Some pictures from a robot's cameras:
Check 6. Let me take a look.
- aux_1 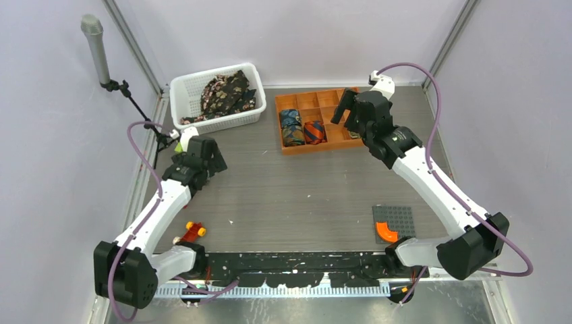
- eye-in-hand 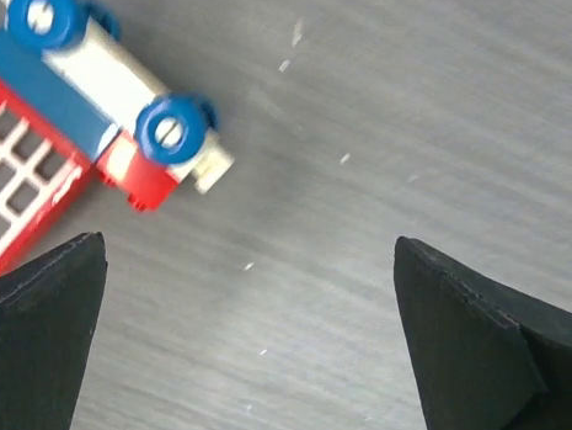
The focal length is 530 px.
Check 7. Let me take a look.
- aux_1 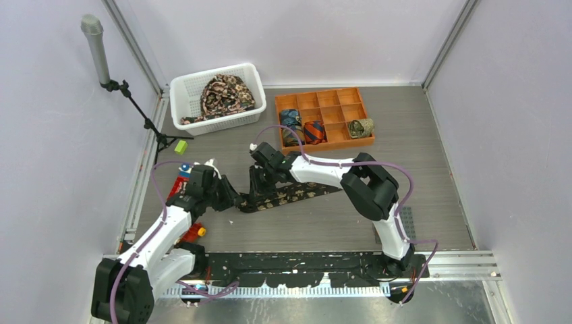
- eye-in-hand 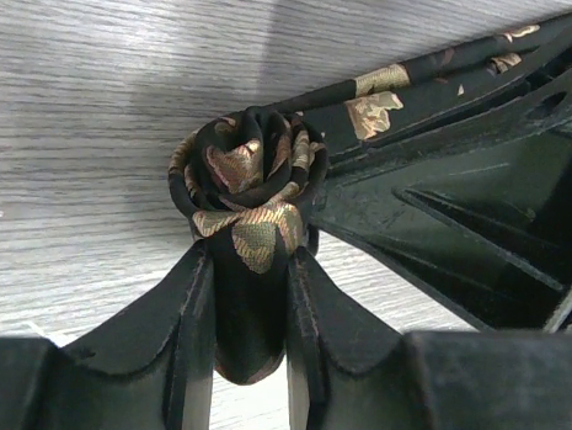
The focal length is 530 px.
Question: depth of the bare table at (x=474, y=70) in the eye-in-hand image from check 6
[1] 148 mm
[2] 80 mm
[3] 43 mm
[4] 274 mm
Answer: [4] 274 mm

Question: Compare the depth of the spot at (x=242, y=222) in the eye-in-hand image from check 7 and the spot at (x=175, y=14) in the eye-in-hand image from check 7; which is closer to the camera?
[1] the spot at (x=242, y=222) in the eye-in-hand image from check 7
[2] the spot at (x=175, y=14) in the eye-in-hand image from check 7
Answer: [1] the spot at (x=242, y=222) in the eye-in-hand image from check 7

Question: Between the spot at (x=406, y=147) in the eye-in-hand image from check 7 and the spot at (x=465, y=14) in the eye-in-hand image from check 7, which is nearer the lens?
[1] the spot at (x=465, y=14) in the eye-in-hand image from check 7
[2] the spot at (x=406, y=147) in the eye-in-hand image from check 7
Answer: [2] the spot at (x=406, y=147) in the eye-in-hand image from check 7

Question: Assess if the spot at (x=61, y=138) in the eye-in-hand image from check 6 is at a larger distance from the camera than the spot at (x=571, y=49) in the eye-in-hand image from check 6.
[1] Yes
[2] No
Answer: [2] No

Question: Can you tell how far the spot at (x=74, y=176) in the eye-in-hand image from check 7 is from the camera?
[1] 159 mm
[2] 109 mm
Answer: [1] 159 mm

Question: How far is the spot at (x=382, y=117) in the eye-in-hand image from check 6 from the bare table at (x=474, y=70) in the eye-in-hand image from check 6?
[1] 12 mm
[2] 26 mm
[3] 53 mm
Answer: [3] 53 mm

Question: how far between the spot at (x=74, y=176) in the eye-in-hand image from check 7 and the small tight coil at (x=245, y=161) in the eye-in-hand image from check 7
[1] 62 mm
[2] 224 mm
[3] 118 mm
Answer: [1] 62 mm

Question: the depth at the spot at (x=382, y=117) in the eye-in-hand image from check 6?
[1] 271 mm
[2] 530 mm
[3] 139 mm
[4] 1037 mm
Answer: [1] 271 mm

